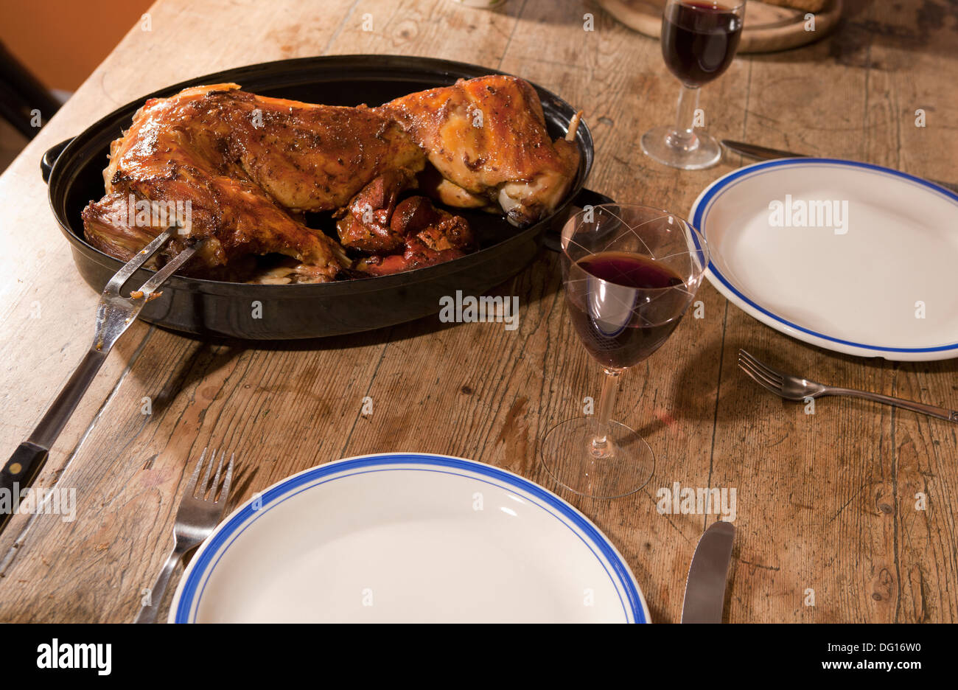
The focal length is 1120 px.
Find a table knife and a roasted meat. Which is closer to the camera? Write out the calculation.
Table knife: pixel (708, 575), depth ≈ 61.0 cm
Roasted meat: pixel (324, 169), depth ≈ 76.1 cm
Comparison: 61.0 < 76.1
Closer to the camera: table knife
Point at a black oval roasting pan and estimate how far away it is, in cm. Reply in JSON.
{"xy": [329, 297], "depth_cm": 68.9}
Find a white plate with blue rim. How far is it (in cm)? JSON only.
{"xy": [407, 549], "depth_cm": 60.2}
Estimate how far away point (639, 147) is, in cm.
97.3
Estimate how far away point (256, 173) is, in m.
0.75
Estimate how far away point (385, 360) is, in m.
0.74
